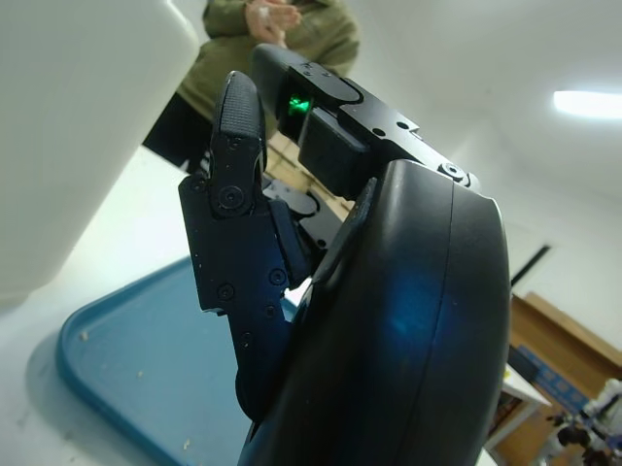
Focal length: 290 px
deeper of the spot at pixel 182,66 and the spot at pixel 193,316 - the spot at pixel 193,316
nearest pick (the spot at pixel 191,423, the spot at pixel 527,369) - the spot at pixel 191,423
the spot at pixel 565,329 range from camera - 2546 mm
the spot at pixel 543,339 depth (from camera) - 2605 mm
